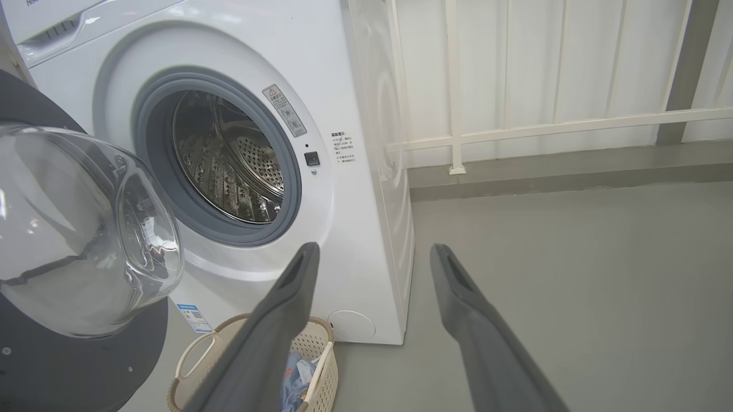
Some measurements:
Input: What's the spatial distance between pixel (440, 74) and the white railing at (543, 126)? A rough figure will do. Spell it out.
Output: fifty centimetres
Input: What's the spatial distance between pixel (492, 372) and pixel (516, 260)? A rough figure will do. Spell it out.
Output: ninety-one centimetres
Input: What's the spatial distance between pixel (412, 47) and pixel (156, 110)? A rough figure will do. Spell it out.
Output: one hundred six centimetres
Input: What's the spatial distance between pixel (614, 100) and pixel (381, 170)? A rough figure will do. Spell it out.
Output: one hundred seventeen centimetres
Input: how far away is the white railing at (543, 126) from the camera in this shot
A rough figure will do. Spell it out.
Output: one hundred twenty centimetres
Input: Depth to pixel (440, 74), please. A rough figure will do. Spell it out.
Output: one hundred twenty-one centimetres
